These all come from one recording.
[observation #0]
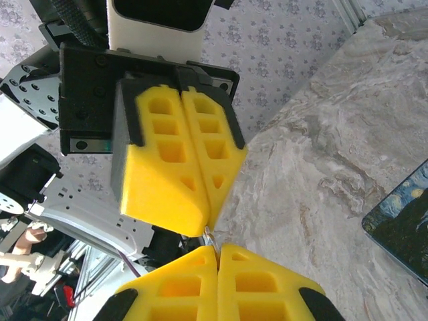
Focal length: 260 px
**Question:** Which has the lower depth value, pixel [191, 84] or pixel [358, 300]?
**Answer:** pixel [191, 84]

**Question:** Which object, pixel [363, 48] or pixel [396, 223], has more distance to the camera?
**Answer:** pixel [363, 48]

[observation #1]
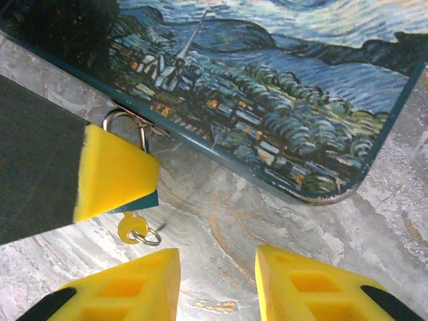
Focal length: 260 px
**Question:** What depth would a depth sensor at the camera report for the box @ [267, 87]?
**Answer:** 8.7 centimetres

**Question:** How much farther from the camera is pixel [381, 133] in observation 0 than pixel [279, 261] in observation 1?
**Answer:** 37.1 centimetres

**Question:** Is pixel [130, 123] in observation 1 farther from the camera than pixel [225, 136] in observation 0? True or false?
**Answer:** true

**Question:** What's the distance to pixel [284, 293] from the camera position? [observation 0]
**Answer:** 6.1 centimetres

